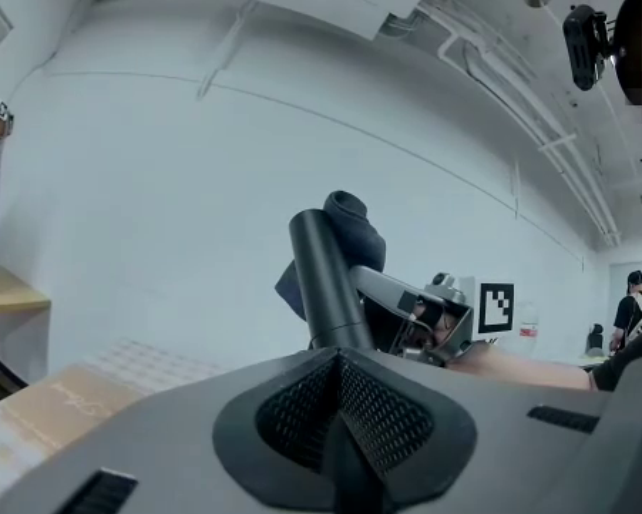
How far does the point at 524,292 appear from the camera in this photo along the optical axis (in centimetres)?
150.6

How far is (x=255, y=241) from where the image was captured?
990mm

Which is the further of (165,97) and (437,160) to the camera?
(437,160)

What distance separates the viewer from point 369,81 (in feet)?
4.052

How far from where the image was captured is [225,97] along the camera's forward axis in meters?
0.987

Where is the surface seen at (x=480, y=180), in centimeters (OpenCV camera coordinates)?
(130.3, -61.8, 143.0)

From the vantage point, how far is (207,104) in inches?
37.81

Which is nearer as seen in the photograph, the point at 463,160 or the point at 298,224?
the point at 298,224

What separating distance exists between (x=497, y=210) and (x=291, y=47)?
6.747 ft

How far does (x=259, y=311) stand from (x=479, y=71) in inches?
80.41

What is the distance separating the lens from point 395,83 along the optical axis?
1.294 meters

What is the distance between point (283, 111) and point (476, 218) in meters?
1.524

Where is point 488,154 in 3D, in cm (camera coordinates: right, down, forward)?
(152.2, -91.8, 149.9)

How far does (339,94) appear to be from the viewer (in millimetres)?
1166

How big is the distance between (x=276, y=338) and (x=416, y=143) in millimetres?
1481

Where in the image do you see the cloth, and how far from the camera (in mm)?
[352, 218], 208 mm

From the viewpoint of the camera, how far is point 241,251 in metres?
0.972

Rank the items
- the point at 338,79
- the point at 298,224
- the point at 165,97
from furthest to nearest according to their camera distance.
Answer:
the point at 338,79, the point at 165,97, the point at 298,224
